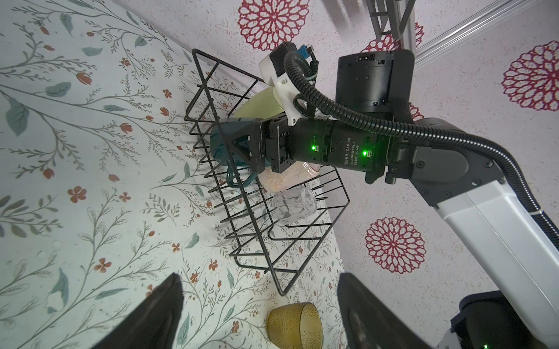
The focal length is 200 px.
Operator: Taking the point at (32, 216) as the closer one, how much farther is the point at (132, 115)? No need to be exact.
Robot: How much farther the point at (132, 115) is than the point at (32, 216) from the camera: 108 millimetres.
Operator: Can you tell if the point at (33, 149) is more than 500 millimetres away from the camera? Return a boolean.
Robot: False
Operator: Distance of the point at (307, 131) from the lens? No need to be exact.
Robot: The camera is separated from the point at (307, 131) by 250 millimetres.
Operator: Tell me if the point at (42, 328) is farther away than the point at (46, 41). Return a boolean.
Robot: False
